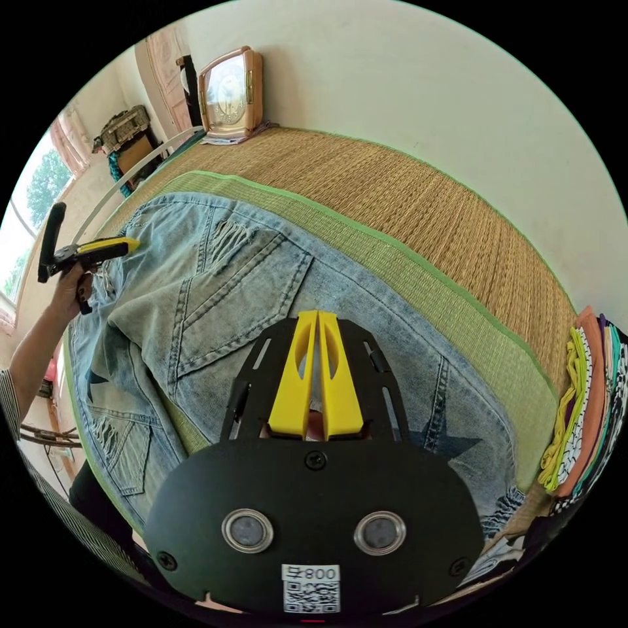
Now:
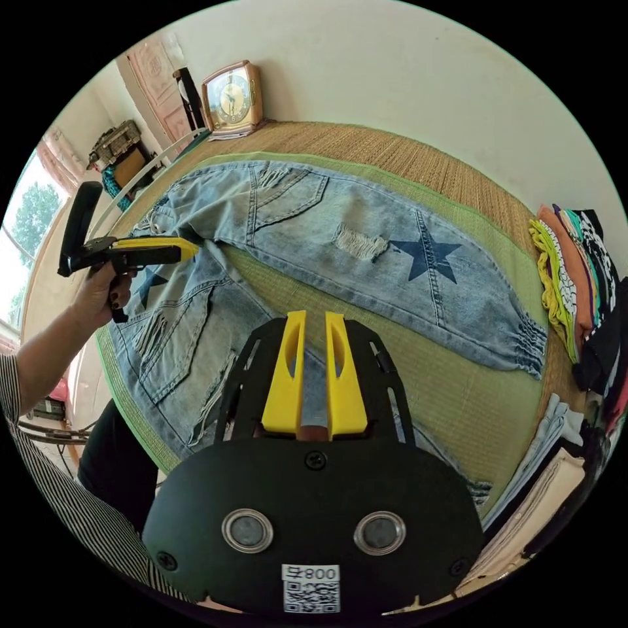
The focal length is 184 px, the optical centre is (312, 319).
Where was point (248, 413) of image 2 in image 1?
on the gripper
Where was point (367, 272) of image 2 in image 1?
hidden
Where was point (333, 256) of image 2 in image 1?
hidden
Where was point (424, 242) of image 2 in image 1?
[426, 435]
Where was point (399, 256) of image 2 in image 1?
hidden
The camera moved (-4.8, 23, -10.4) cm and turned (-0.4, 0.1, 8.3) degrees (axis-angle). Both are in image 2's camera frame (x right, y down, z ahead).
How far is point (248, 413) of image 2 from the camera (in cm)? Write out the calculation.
In image 1: it moves with the camera, so can't triangulate
Depth ≈ 6.2 cm
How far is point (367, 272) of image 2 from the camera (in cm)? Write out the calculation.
In image 1: hidden, so can't triangulate
Depth ≈ 24.9 cm
